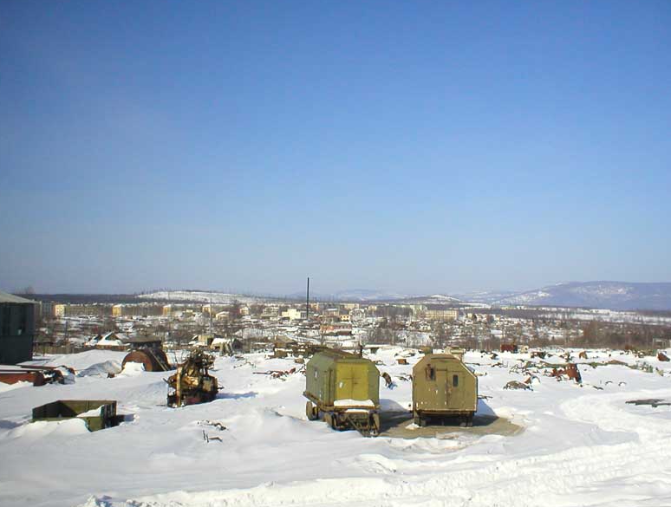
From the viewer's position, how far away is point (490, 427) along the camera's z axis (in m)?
16.9

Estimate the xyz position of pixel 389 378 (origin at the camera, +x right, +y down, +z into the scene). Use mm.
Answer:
(2437, 5624, 25504)

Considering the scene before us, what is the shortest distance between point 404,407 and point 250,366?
17673mm

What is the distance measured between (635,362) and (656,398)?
19.3 meters

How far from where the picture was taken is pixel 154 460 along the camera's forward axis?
38.7 ft

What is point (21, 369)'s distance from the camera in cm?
2561

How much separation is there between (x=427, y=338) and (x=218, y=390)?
5996 centimetres

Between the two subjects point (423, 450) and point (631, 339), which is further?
point (631, 339)

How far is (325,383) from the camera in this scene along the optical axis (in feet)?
54.0

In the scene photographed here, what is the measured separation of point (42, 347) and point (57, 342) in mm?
10565

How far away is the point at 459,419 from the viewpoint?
56.6 ft

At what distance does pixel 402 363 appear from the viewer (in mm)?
36736

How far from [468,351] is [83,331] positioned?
5172cm

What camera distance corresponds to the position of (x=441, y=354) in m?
17.9

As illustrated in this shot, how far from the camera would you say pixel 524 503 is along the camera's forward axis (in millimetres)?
9530

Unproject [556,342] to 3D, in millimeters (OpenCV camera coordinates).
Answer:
(27729, 11252, 71328)

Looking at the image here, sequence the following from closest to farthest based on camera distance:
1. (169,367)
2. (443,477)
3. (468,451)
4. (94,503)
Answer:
1. (94,503)
2. (443,477)
3. (468,451)
4. (169,367)

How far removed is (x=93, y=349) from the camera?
50.2m

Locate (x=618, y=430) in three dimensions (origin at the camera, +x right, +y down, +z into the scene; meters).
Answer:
(7.74, 4.84, 15.54)

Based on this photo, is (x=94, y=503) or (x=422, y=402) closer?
(x=94, y=503)

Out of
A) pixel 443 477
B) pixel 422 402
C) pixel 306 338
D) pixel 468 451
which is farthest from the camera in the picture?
pixel 306 338

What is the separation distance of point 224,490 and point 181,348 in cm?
4925

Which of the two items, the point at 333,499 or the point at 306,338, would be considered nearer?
the point at 333,499
